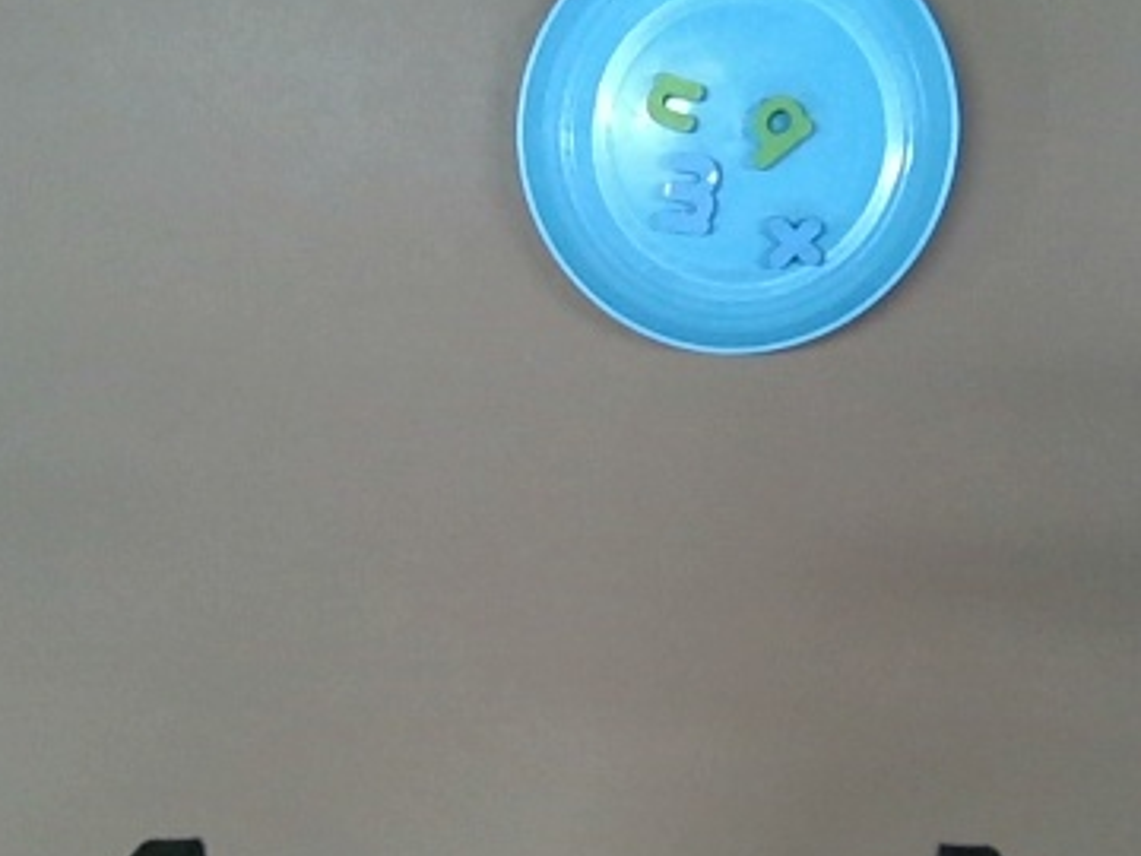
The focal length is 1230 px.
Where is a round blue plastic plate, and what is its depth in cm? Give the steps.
Position in the image: (740, 112)
Endpoints: (521, 128), (958, 128)
Span in the image = 958 - 521 = 437 px
Physical span ≈ 19.8 cm
Distance = focal length × physical span / span in the image = 1230 × 19.8 / 437 = 55.7 cm
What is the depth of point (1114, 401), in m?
0.586
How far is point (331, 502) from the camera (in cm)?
63.6
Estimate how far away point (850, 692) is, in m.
0.628
